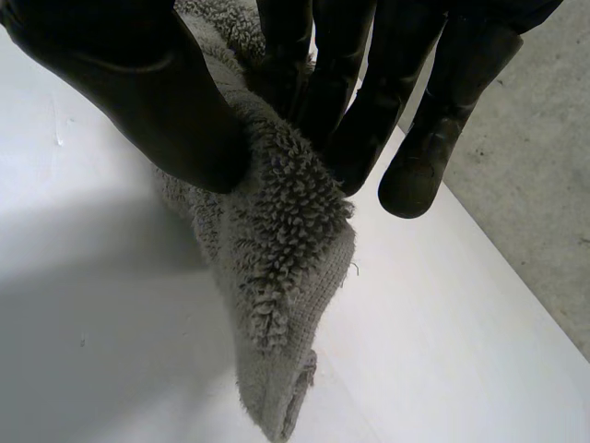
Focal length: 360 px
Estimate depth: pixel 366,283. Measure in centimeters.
25.7 cm.

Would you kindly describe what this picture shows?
A black robotic hand grips a fluffy grey towel over a white surface, with a grey, concrete-like floor visible at the right.

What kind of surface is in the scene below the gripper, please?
A smooth white surface

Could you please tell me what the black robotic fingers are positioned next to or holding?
The black fingers are holding a grey towel above a white surface.

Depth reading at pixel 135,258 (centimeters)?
14.6 cm.

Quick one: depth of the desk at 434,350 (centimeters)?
26.5 cm.

